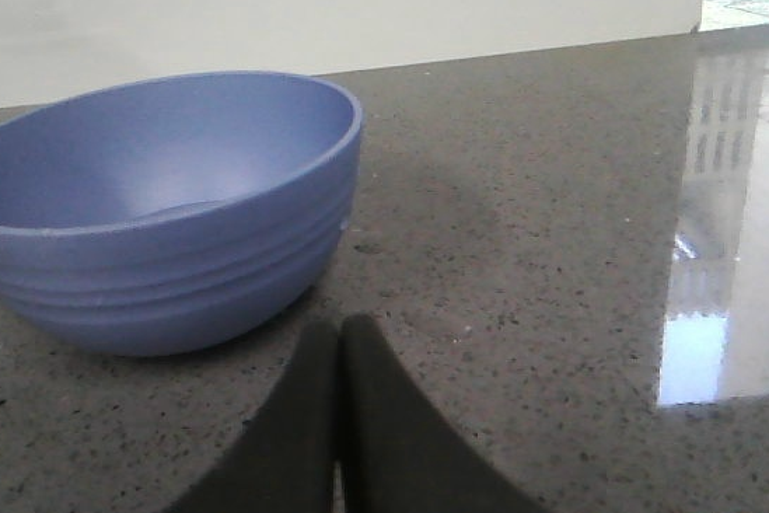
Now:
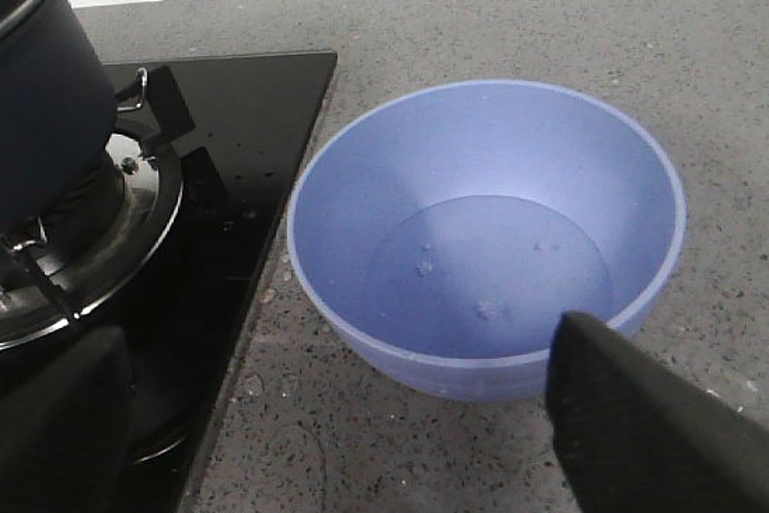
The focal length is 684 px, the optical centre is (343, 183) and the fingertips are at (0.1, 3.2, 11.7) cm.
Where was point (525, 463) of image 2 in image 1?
[220, 426]
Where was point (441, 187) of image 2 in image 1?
[149, 196]
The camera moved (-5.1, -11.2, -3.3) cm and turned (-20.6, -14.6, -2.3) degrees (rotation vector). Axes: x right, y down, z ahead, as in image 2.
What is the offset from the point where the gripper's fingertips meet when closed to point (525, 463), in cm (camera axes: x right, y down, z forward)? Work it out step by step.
Same point in image 1: (220, 426)
Lens distortion: small
Corrected for the turn = (220, 426) rotated by (20.6, 14.6, 2.3) degrees = (395, 167)
Shift in y = 167 - 463 = -296 px
Pixels from centre = 167 - 183 = -16 px
Depth = (focal length × move down - pixels from centre × move ahead) / shift = (684 × (-11.2) - (-16) × (-3.3)) / (-296) = (-7660.8 - 52.8) / (-296) = -7713.6 / (-296) = 26.1 cm
Right of the camera = (x - centre x) × depth / focal length = (525 - 343) × 26.1 / 684 = 6.9 cm
Down from the camera = (y - centre y) × depth / focal length = (463 - 183) × 26.1 / 684 = 10.7 cm
Offset = (right, down, depth) - fingertips = (6.9, 10.7, 26.1) - (0.1, 3.2, 11.7) = (6.8, 7.5, 14.4) cm
Between the fingers? no
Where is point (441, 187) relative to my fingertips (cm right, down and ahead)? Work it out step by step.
Same point in image 1: (149, 196)
Lens distortion: small
Corrected for the turn = (149, 196) rotated by (20.6, 14.6, 2.3) degrees = (329, -61)
Shift in y = -61 - 187 = -248 px
Pixels from centre = -61 - 183 = -244 px
Depth = (focal length × move down - pixels from centre × move ahead) / shift = (684 × (-11.2) - (-244) × (-3.3)) / (-248) = (-7660.8 - 805.2) / (-248) = -8466 / (-248) = 34.1 cm
Right of the camera = (x - centre x) × depth / focal length = (441 - 343) × 34.1 / 684 = 4.9 cm
Down from the camera = (y - centre y) × depth / focal length = (187 - 183) × 34.1 / 684 = 0.2 cm
Offset = (right, down, depth) - fingertips = (4.9, 0.2, 34.1) - (0.1, 3.2, 11.7) = (4.8, -3.0, 22.4) cm
Between the fingers? no
